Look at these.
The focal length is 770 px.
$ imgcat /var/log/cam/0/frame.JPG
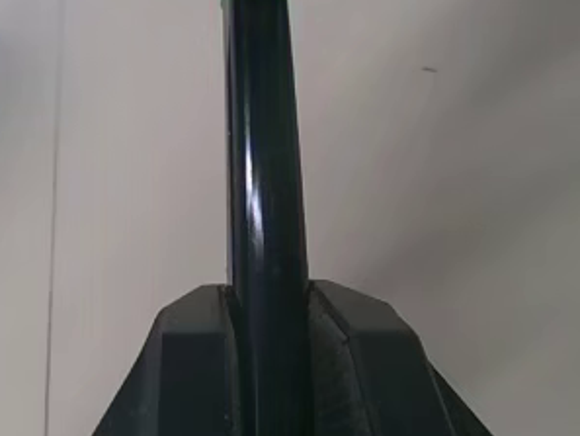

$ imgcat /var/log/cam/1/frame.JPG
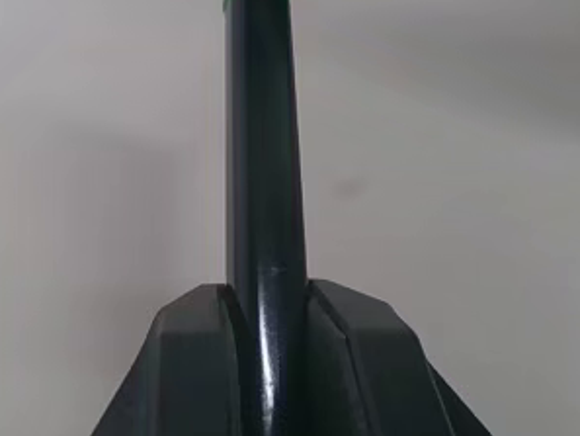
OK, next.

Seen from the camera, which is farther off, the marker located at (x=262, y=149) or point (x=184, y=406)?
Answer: marker located at (x=262, y=149)
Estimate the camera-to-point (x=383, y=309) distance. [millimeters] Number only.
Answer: 85
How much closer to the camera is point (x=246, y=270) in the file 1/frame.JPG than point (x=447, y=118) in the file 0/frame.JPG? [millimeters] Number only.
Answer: 127
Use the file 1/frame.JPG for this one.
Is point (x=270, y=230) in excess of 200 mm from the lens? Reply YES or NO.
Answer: NO
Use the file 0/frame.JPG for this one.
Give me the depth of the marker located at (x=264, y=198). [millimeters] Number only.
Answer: 100
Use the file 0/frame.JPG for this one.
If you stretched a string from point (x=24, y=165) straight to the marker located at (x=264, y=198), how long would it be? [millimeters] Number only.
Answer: 333
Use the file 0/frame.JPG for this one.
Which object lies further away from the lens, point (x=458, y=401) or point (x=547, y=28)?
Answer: point (x=547, y=28)
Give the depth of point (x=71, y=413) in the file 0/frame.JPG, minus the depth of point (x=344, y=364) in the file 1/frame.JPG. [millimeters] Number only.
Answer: 195
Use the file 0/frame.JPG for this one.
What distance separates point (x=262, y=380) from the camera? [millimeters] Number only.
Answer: 85
